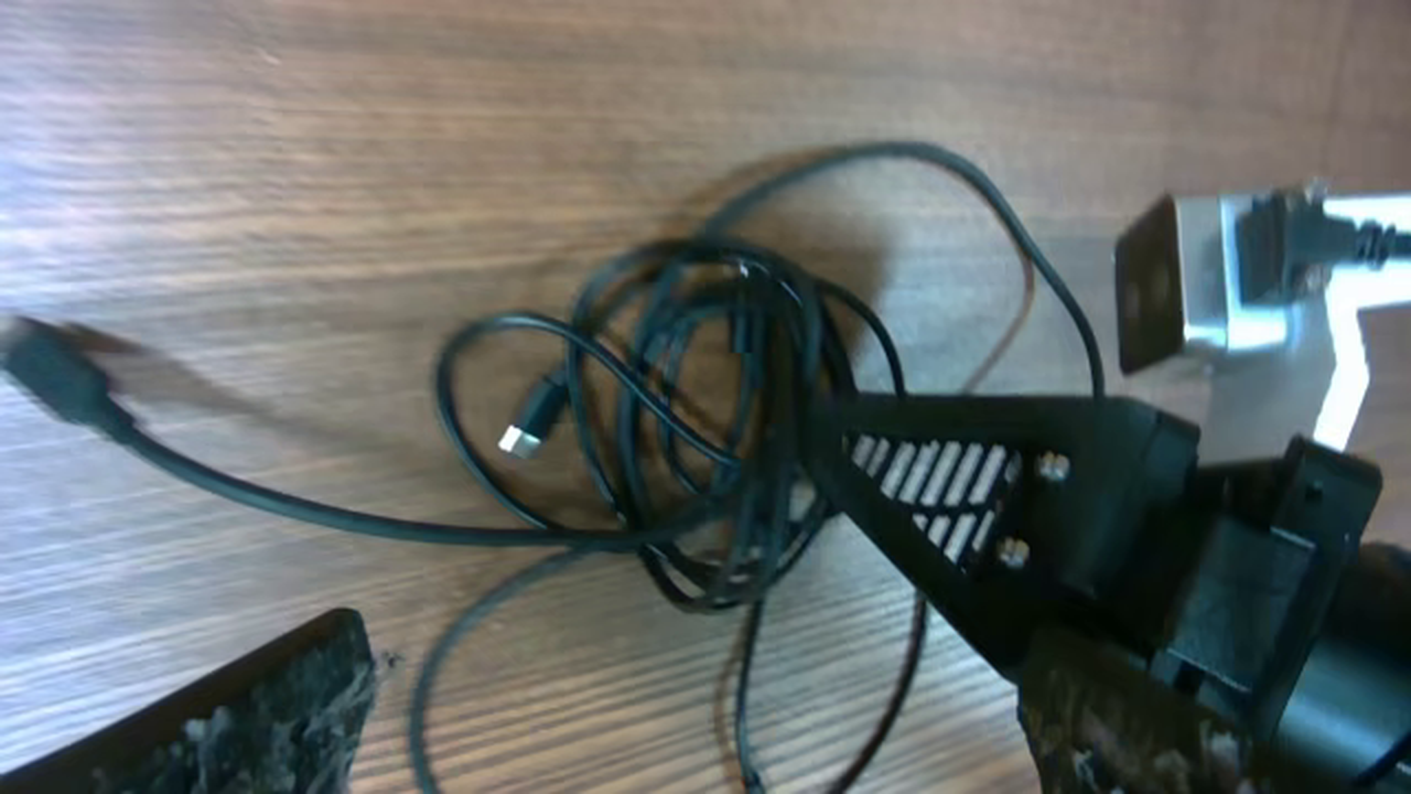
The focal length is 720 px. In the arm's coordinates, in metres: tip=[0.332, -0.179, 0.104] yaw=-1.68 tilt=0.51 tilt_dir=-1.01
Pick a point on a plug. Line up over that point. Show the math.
Plug: at (545, 400)
Spot straight below the gripper: (534, 460)
Error right in the image ≈ 0.003 m
Error up in the image ≈ 0.017 m
Image right, in the arm's axes = (cos(yaw), sin(yaw)) = (cos(-1.68), sin(-1.68)) = (-0.109, -0.994)
Image up, in the arm's axes = (-sin(yaw), cos(yaw)) = (0.994, -0.109)
Move = error right × image right + error up × image up = 0.003 × (-0.109, -0.994) + 0.017 × (0.994, -0.109) = (0.017, -0.005) m
Target = tip + move = (0.332, -0.179) + (0.017, -0.005) = (0.349, -0.184) m
Length of the move = √(0.017² + (-0.005)²) = 0.018 m
Lined up already (within 0.02 m)? 0.018 < 0.02, so yes
